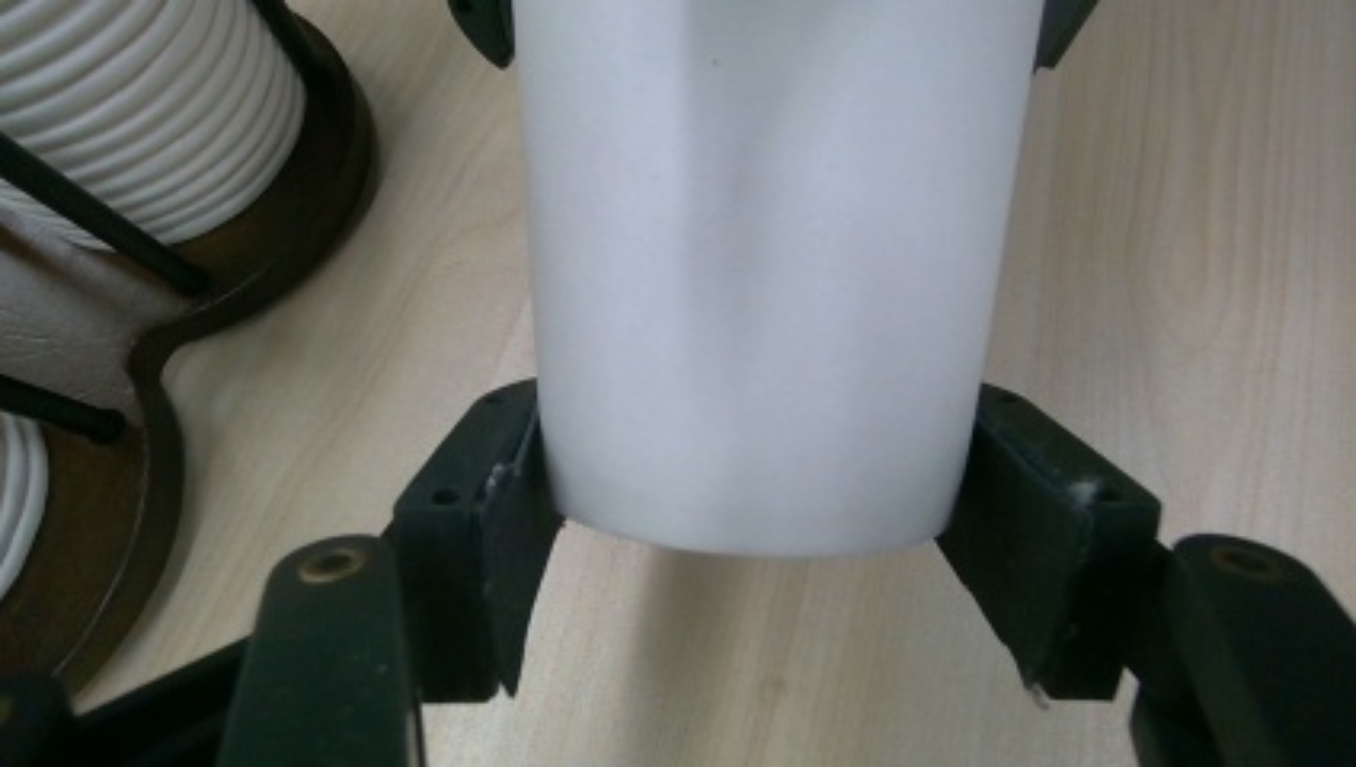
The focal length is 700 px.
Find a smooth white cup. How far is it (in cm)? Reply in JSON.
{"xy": [769, 273], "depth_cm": 6.4}
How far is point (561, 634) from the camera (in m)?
0.148
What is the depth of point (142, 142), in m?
0.145
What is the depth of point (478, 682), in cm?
7.2
